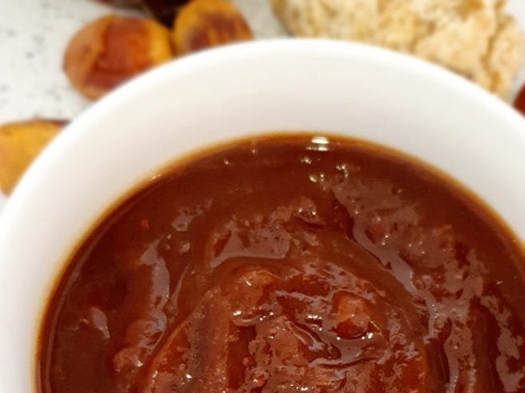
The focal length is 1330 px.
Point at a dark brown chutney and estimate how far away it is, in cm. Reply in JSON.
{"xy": [300, 372], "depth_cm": 24.1}
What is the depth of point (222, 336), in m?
0.243
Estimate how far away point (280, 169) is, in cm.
26.2
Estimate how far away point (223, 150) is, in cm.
26.3
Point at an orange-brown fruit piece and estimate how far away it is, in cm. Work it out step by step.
Location: (113, 53)
Edges: (65, 73), (169, 31)
Size in pixels = √((169 − 65)² + (73 − 31)²) = 112 px
Physical size ≈ 2.5 cm
Distance from the camera = focal length × physical size ÷ size in pixels = 1330 × 2.5 ÷ 112 = 29.7 cm
